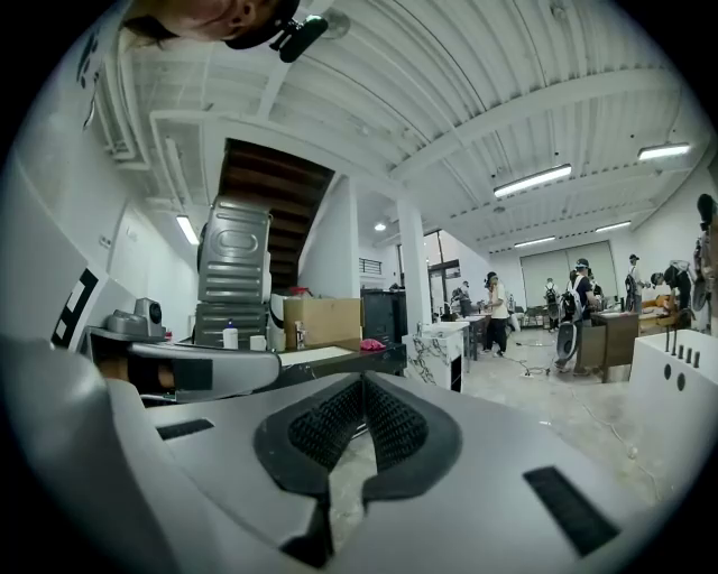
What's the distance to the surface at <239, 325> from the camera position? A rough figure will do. 111 centimeters
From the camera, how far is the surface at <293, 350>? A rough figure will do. 102 centimeters
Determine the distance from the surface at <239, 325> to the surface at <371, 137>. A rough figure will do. 235 centimeters
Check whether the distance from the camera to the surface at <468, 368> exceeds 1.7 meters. yes
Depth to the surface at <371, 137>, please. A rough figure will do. 160 centimeters
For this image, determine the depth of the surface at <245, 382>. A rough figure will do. 9 centimeters
